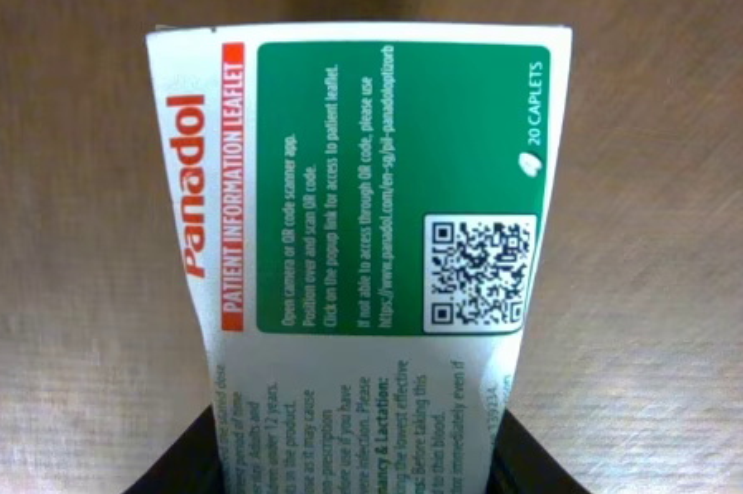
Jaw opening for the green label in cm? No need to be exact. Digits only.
3

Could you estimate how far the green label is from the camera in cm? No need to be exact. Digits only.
6

